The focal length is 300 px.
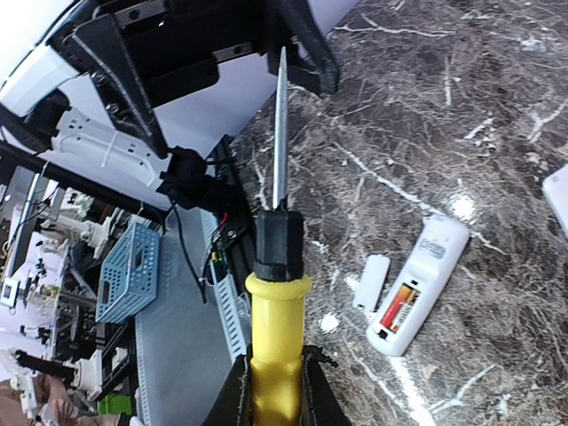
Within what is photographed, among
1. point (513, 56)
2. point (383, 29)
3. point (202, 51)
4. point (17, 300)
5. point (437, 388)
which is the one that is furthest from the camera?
point (17, 300)

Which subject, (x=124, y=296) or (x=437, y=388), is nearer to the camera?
(x=437, y=388)

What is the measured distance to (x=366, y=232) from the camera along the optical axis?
0.336 m

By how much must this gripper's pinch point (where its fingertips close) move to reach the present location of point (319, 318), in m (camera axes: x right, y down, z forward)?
(0.052, 0.070, 0.245)

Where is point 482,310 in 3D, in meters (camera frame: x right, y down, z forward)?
(0.180, 0.084, 0.213)

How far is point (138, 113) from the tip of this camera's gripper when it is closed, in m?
0.103

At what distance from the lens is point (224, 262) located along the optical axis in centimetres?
51.4

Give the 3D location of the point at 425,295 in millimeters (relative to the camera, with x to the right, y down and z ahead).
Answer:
(133, 73, 241)

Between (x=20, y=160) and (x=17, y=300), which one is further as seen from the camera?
(x=17, y=300)

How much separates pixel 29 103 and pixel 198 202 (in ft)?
1.058

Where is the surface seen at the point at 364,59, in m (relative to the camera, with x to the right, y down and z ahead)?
(0.146, -0.253, 0.442)

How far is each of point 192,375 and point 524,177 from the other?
0.557m

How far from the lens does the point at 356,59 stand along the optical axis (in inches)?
18.00

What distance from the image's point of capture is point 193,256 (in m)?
0.609

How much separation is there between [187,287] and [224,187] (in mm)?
215

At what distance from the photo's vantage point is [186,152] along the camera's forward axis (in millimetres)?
483

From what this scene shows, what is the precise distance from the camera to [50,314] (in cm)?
243.6

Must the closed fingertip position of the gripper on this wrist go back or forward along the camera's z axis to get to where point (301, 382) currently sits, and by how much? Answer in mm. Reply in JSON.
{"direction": "back", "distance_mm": 17}

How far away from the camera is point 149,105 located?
10.2 cm

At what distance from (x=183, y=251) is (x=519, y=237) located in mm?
611

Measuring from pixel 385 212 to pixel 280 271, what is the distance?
27.6 centimetres

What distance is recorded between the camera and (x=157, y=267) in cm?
72.2

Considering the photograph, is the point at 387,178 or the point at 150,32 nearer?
the point at 150,32

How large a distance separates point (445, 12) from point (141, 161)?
1.721 feet

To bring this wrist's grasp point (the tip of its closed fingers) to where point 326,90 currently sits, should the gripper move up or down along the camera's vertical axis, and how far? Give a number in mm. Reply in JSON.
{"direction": "up", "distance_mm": 108}

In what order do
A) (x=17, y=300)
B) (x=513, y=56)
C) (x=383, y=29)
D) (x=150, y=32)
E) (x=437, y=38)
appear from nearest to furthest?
(x=150, y=32), (x=513, y=56), (x=437, y=38), (x=383, y=29), (x=17, y=300)

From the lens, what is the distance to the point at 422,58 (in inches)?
13.92
